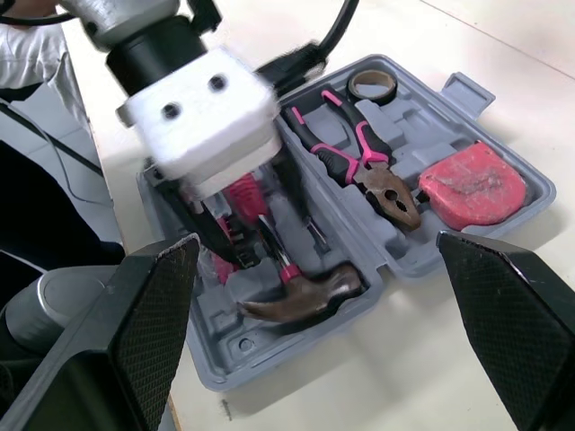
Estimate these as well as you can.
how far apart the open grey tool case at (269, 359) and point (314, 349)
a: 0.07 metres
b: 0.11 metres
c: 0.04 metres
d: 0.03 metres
d
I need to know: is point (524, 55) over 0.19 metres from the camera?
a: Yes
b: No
a
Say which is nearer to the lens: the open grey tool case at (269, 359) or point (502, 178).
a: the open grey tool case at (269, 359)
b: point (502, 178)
a
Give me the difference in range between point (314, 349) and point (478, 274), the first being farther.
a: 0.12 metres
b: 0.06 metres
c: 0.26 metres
a
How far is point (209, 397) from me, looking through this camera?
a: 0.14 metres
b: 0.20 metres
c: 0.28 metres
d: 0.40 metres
b
